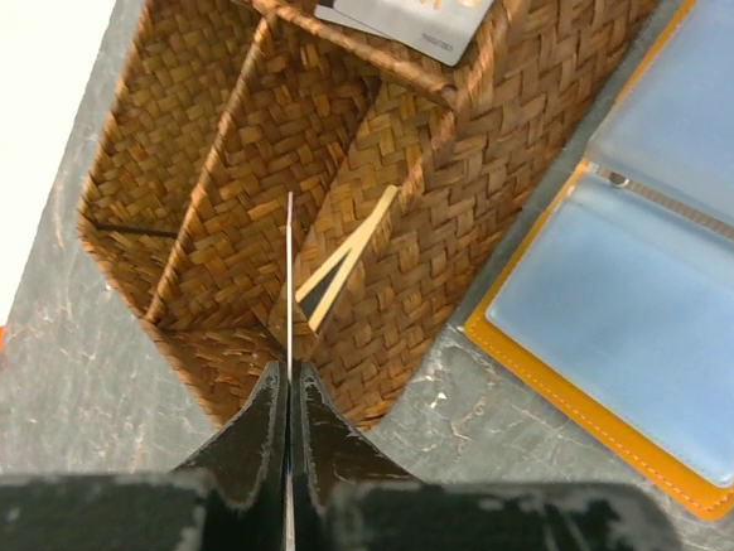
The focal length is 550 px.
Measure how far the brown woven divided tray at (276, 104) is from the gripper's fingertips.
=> 13.1 cm.
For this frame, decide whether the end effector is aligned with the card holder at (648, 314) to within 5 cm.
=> No.
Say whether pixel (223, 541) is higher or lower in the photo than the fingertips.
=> Lower.
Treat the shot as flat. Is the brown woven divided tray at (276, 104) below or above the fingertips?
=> Above.
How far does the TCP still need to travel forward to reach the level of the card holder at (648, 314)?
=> 2.9 cm.
